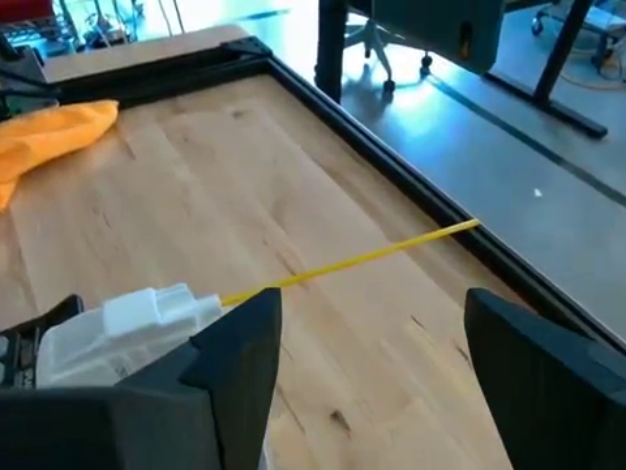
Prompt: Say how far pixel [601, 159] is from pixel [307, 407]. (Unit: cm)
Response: Approx. 211.3 cm.

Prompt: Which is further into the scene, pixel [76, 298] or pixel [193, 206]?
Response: Pixel [193, 206].

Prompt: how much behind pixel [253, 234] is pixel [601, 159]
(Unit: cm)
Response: Approx. 143.9 cm.

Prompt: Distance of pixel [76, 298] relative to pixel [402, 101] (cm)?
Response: Approx. 210.3 cm.

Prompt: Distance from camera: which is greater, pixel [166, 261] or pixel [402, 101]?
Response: Pixel [402, 101].

